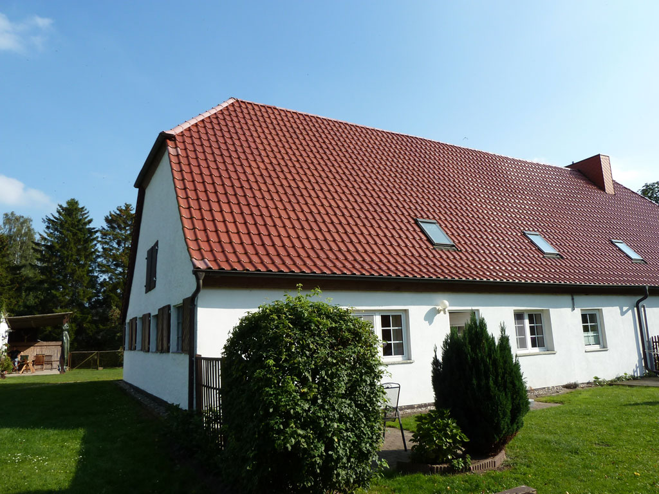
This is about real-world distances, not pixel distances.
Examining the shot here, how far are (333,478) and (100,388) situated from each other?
1442 cm

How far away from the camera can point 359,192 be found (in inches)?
477

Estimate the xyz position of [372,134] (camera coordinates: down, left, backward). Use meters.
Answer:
(-3.75, -1.42, -15.54)

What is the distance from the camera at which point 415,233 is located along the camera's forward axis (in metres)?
11.6

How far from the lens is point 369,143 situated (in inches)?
583

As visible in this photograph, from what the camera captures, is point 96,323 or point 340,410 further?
point 96,323

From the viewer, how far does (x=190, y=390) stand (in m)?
8.23

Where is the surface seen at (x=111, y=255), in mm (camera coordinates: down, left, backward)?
(750, 20358, -43625)

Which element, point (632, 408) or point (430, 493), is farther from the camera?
point (632, 408)

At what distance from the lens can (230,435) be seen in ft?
16.5

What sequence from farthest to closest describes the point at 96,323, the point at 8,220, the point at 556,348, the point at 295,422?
the point at 8,220, the point at 96,323, the point at 556,348, the point at 295,422

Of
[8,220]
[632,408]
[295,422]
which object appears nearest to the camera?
[295,422]

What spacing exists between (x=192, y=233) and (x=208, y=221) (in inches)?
20.6

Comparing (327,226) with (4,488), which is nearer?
(4,488)

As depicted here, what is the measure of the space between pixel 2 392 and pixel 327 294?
13.7 m

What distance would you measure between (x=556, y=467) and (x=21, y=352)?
34.0 metres

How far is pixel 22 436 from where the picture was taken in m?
8.38

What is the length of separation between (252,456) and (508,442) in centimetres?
371

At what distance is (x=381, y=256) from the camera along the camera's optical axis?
1031 centimetres

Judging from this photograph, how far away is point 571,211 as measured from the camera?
17000 mm

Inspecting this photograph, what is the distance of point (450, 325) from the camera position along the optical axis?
38.3 feet

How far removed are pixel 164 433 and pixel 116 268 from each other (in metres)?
40.3

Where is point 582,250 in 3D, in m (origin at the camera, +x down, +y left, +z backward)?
(0.11, -7.84, -14.53)
